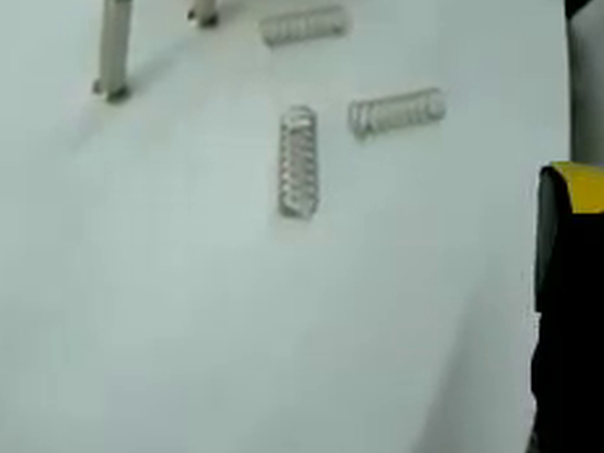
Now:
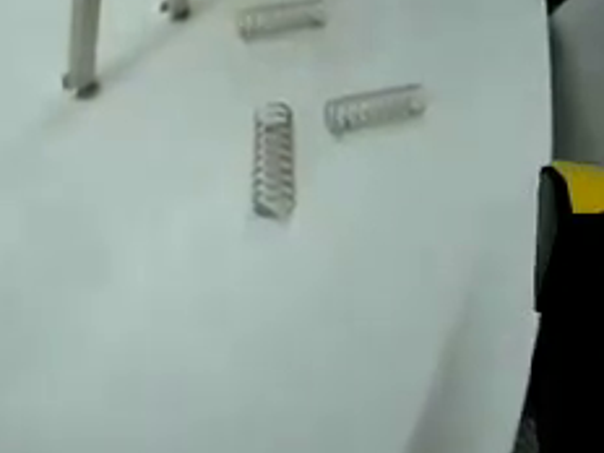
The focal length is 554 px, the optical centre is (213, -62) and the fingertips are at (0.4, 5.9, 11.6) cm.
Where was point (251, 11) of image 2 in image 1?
[275, 19]
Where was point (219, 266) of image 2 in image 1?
[241, 268]
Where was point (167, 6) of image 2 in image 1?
[195, 14]
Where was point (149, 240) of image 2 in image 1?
[175, 240]
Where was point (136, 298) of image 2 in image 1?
[161, 296]
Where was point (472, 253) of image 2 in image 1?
[482, 255]
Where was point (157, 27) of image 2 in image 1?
[185, 34]
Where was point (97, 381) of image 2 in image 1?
[118, 378]
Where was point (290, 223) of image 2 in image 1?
[313, 223]
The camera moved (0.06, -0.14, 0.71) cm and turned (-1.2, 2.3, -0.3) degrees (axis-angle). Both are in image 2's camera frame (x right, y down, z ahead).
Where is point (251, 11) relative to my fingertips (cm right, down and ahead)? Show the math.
Match in image 1: (275, 19)
Lens distortion: small
Without the rotation = (275, 19) rotated by (1.2, -2.3, 0.3) degrees = (252, 7)
Disparity in y = 7 - 11 = -4 px, too small to triangulate
Depth ~ 29.7 cm
Right of the camera = (x - centre x) * depth / focal length = (251 - 213) * 29.7 / 554 = 2.0 cm
Down from the camera = (y - centre y) * depth / focal length = (11 - (-62)) * 29.7 / 554 = 3.9 cm
Offset = (right, down, depth) - fingertips = (2.0, 3.9, 29.7) - (0.4, 5.9, 11.6) = (1.6, -2.0, 18.1) cm
Between the fingers? no
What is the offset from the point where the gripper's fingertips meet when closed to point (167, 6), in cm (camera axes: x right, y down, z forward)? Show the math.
Match in image 1: (195, 14)
Lens distortion: small
Without the rotation = (195, 14) rotated by (1.2, -2.3, 0.3) degrees = (172, 2)
Disparity in x = 172 - 167 = 5 px, too small to triangulate
Depth ~ 29.1 cm
Right of the camera = (x - centre x) * depth / focal length = (167 - 213) * 29.1 / 554 = -2.4 cm
Down from the camera = (y - centre y) * depth / focal length = (6 - (-62)) * 29.1 / 554 = 3.6 cm
Offset = (right, down, depth) - fingertips = (-2.4, 3.6, 29.1) - (0.4, 5.9, 11.6) = (-2.8, -2.3, 17.5) cm
Between the fingers? no
